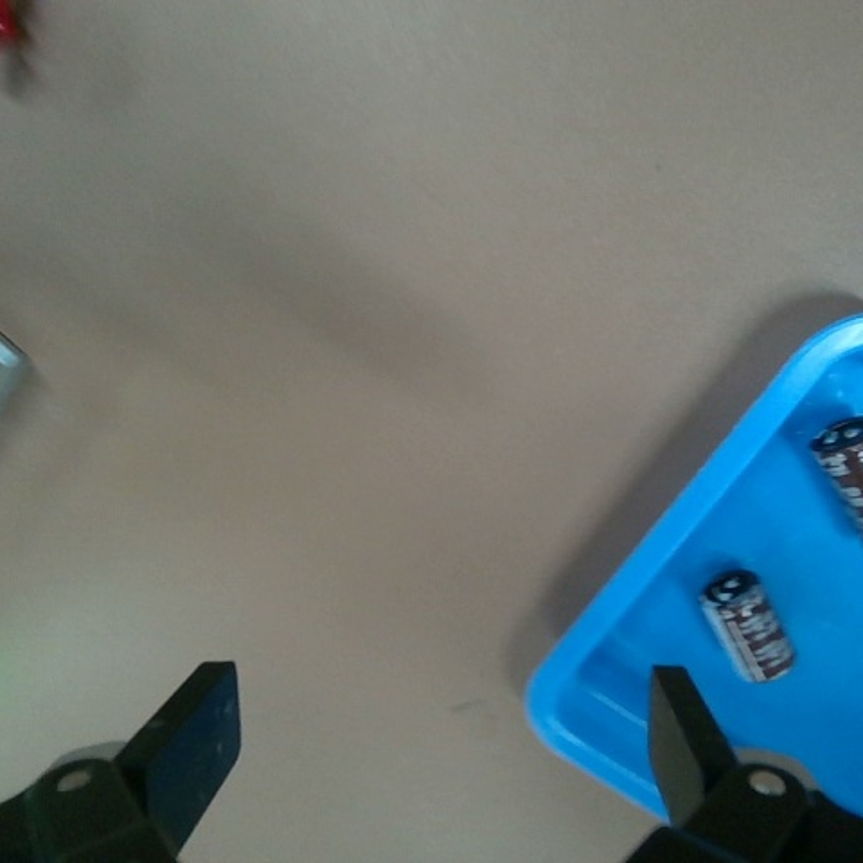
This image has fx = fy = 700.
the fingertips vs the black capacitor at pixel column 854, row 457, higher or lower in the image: Lower
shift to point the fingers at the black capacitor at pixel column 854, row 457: Right: 16.4 centimetres; up: 4.3 centimetres
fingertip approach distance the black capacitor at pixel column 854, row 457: 13.1 centimetres
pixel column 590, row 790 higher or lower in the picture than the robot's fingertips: Lower
